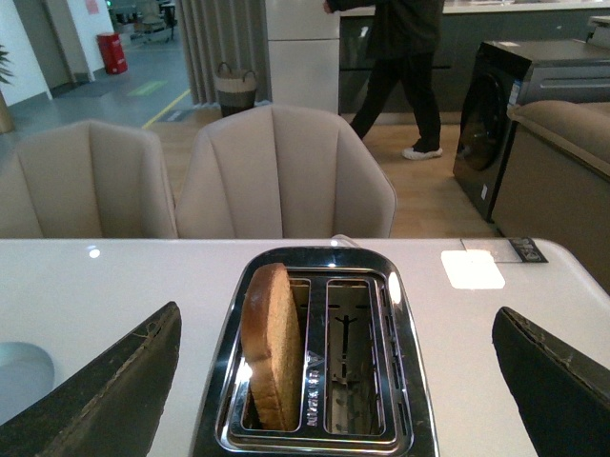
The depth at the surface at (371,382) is 0.276 m.
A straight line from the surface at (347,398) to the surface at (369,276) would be 0.162 m long.
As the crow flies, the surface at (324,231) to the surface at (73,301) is 0.546 m.
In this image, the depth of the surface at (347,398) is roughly 0.416 m.
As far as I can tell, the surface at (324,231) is 0.935 m from the camera.
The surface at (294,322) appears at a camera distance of 0.302 m.
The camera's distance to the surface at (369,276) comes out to 0.341 m.
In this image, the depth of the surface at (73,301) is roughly 0.605 m.
